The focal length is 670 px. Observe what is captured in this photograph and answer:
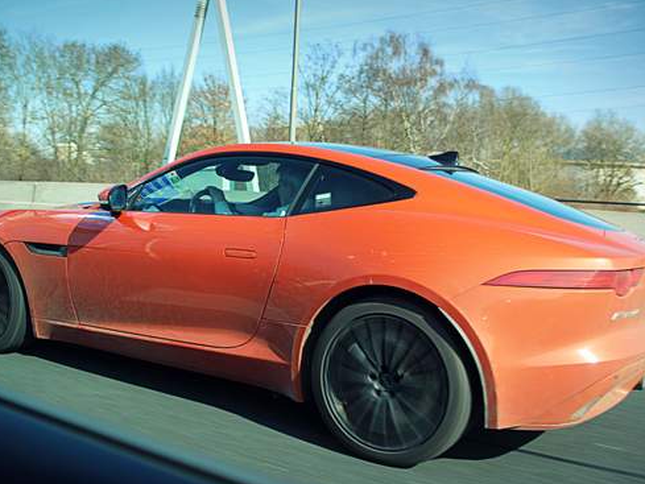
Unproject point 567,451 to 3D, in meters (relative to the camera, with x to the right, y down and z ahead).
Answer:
(1.14, 0.98, 3.16)

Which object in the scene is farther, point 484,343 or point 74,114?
point 74,114

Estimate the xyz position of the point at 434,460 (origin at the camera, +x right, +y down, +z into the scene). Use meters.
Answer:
(0.50, 0.98, 3.00)

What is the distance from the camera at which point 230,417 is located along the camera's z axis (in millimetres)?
3356

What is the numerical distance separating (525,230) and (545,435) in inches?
45.7

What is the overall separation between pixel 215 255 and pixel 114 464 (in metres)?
2.70

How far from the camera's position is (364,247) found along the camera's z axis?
303cm

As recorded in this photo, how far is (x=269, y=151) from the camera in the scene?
3.69 metres

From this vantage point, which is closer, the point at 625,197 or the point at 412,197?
the point at 412,197

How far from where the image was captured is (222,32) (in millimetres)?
18723

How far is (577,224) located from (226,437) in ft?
6.15

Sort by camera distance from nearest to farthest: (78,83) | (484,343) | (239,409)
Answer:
(484,343) → (239,409) → (78,83)

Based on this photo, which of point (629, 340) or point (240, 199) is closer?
point (629, 340)

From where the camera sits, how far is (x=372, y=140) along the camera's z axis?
34.4 meters

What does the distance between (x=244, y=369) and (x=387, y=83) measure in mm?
32880

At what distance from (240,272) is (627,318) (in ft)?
5.78

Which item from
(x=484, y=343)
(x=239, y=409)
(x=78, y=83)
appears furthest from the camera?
(x=78, y=83)

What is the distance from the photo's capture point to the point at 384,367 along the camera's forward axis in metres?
2.95

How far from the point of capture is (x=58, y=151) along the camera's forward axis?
99.7ft

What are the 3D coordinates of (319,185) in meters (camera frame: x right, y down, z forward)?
(-0.01, -0.29, 3.38)

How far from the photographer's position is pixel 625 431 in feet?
11.3

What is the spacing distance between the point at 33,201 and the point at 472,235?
57.6 feet

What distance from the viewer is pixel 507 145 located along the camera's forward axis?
38.3 m
